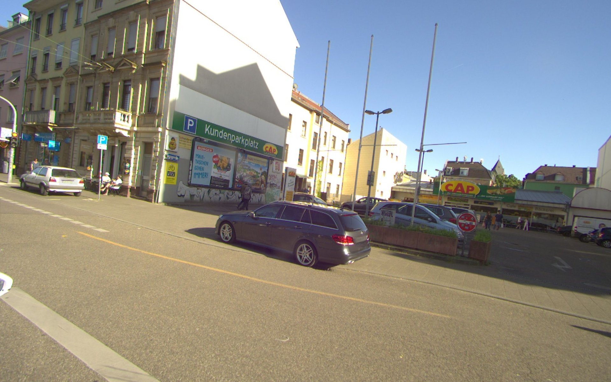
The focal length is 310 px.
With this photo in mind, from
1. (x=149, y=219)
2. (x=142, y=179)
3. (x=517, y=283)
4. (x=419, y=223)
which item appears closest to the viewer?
(x=517, y=283)

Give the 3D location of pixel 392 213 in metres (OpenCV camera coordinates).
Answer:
(3.56, 0.54, 13.06)

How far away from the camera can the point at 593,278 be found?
1045 centimetres

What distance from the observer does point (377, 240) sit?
11.5 meters

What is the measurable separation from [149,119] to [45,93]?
49.8 ft

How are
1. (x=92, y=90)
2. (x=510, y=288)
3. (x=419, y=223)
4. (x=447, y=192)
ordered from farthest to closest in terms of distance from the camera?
(x=447, y=192) → (x=92, y=90) → (x=419, y=223) → (x=510, y=288)

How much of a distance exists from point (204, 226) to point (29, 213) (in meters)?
5.44

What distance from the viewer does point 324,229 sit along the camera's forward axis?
307 inches

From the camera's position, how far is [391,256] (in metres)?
10.0

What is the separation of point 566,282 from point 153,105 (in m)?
21.2

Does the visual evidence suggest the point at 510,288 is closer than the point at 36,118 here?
Yes

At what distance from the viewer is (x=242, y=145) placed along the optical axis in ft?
75.2

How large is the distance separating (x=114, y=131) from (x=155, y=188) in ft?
13.9

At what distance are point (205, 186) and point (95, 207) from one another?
276 inches

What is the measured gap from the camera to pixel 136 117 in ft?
61.9

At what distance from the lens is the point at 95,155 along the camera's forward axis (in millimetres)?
21235

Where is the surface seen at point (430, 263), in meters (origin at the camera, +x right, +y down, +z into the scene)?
(3.80, 1.90, 9.66)

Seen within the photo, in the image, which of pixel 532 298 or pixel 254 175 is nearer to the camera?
pixel 532 298

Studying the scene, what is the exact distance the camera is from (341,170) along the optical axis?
50.1 m

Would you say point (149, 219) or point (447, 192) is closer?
point (149, 219)

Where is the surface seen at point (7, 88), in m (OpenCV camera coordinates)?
(-28.44, -10.09, 29.78)

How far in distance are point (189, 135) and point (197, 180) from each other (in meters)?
2.74

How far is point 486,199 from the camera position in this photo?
46.5 metres
